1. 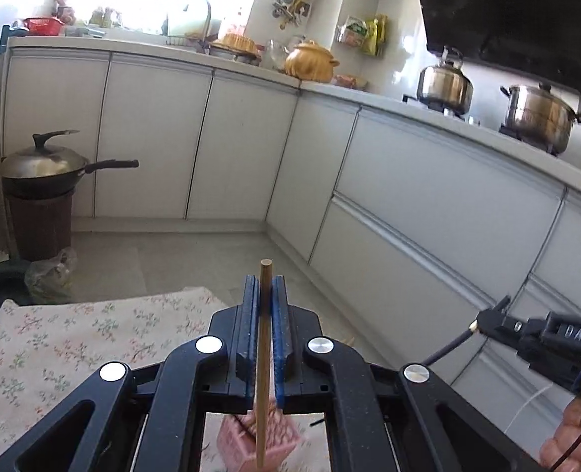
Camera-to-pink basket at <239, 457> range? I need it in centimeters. 27.9 cm
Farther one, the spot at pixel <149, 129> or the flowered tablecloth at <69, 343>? The spot at pixel <149, 129>
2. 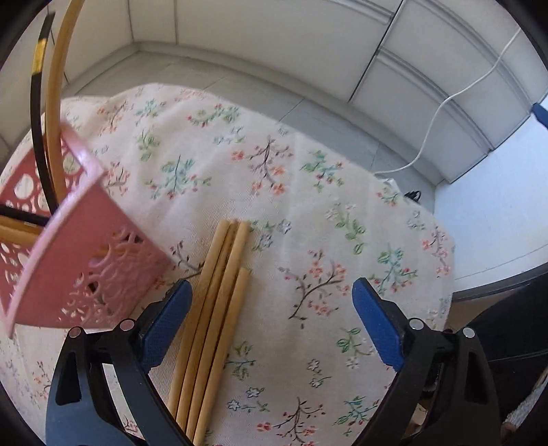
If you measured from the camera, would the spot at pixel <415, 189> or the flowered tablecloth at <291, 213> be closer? The flowered tablecloth at <291, 213>
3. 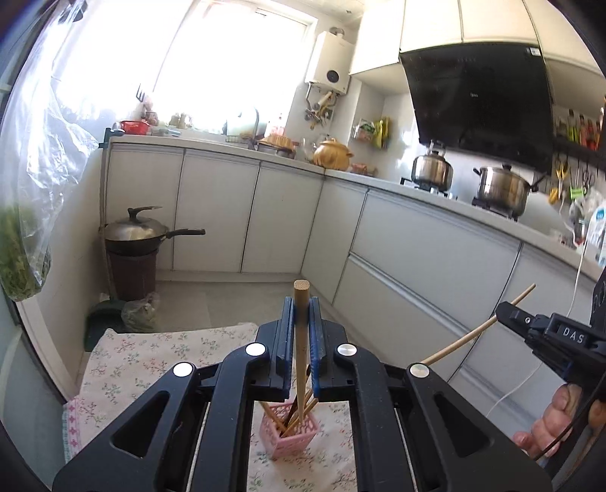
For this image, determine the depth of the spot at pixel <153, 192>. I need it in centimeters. 95.4 cm
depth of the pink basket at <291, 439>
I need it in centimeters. 26.6 cm
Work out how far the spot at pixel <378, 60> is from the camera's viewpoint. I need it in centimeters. 111.6 cm
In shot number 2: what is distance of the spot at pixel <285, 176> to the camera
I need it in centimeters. 17.6 cm
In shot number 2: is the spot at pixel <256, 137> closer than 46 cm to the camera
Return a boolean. True
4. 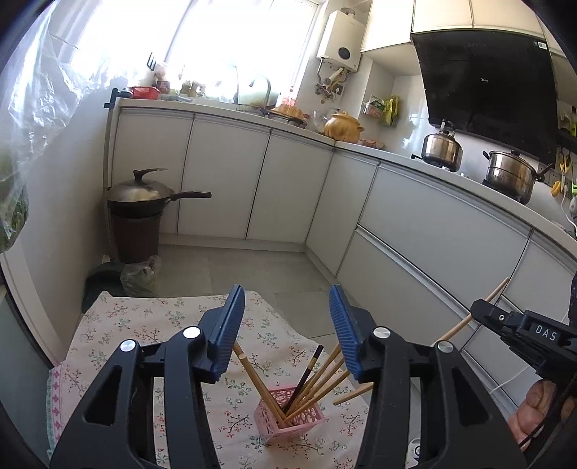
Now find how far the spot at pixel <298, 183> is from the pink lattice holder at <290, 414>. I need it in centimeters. 117.3 cm
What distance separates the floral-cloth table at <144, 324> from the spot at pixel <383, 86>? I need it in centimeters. 203.0 cm
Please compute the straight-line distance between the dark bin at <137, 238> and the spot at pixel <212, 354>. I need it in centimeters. 93.8 cm
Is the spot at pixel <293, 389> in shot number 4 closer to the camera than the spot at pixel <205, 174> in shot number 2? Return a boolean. False
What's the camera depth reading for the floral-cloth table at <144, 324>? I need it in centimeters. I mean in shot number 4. 38.4 cm
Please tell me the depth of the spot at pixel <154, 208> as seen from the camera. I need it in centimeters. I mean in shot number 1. 120.3 cm
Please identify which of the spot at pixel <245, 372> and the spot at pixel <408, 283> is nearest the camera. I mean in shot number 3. The spot at pixel <245, 372>
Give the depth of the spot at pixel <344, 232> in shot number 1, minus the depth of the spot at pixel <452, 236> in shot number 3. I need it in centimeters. 40.9 cm
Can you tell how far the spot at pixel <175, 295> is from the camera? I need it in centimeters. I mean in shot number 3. 109.6 cm
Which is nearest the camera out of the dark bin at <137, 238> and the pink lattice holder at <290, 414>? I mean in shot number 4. The pink lattice holder
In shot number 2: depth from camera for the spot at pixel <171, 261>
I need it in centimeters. 13.4 cm
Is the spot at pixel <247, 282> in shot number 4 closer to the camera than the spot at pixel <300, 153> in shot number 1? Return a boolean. True
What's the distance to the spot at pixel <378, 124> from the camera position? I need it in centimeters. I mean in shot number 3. 152.8 cm
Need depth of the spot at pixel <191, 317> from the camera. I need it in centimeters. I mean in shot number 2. 12.2 cm
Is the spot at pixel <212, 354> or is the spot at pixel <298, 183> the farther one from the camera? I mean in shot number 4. The spot at pixel <298, 183>
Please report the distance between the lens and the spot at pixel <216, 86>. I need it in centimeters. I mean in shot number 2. 59.7 cm
